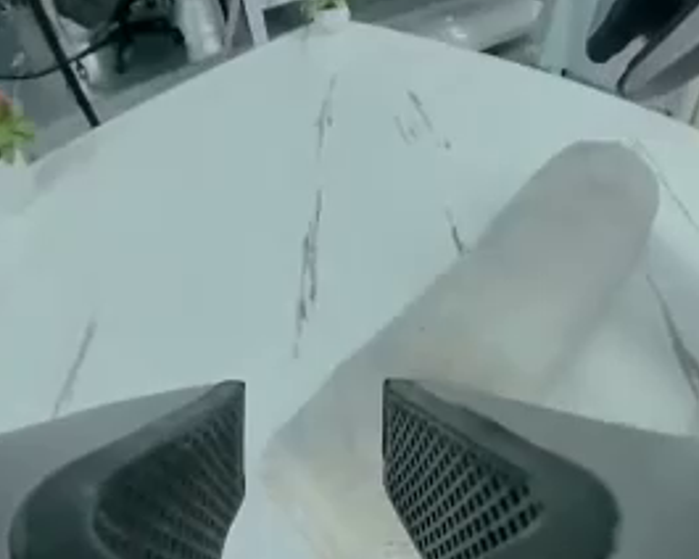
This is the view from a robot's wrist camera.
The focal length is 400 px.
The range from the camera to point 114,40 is 1695 mm.
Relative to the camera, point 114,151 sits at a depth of 432 mm.
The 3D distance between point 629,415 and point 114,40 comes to 2482 mm.
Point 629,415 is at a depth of 223 mm.
